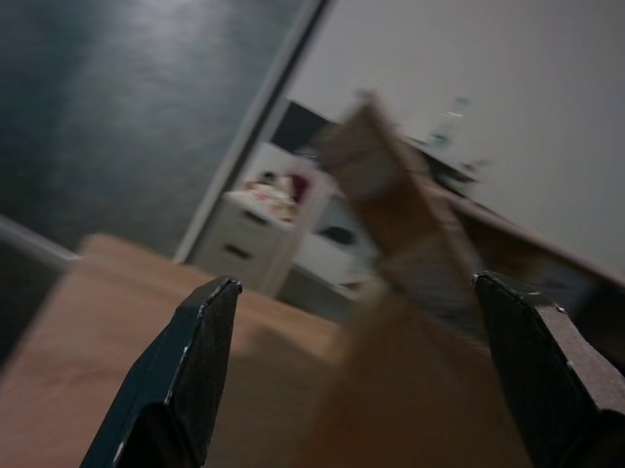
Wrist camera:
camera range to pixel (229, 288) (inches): 4.2
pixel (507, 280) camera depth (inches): 3.9
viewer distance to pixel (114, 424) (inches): 2.4
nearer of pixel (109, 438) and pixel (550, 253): pixel (109, 438)
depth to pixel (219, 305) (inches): 3.7
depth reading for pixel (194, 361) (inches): 3.0
